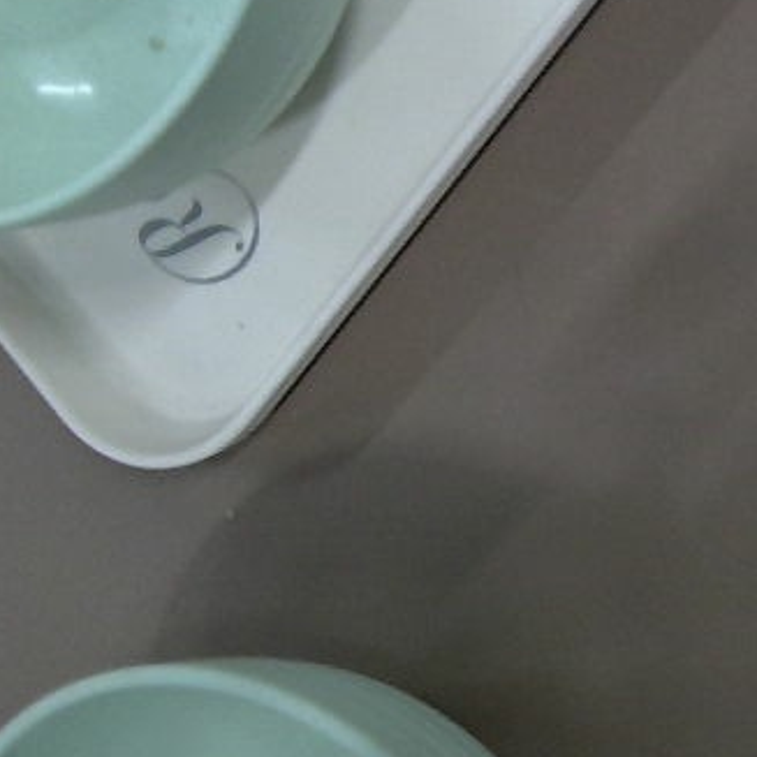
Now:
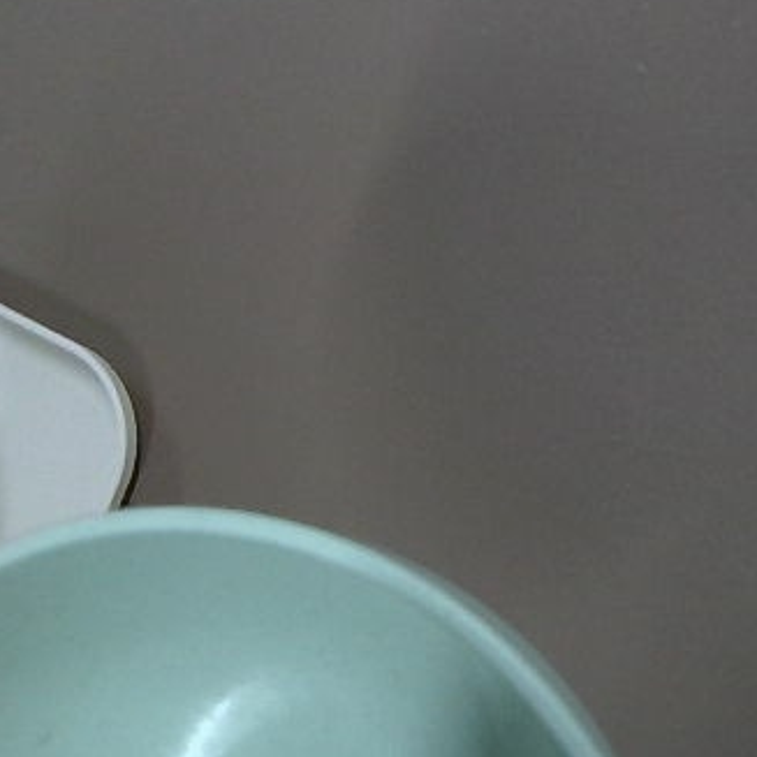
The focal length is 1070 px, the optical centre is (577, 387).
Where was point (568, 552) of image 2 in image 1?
out of view
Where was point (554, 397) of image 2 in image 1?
out of view
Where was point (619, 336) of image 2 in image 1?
out of view
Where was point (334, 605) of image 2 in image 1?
out of view
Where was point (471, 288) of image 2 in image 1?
out of view
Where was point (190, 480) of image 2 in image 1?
out of view
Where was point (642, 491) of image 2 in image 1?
out of view
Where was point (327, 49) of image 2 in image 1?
out of view
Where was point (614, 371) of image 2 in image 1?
out of view
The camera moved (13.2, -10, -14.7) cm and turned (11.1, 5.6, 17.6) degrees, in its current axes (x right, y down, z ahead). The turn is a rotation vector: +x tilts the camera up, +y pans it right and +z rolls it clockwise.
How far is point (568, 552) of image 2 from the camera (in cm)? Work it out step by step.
Same point in image 1: out of view, so can't triangulate
Depth ~ 31.2 cm
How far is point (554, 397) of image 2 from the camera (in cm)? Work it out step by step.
Same point in image 1: out of view, so can't triangulate
Depth ~ 31.5 cm
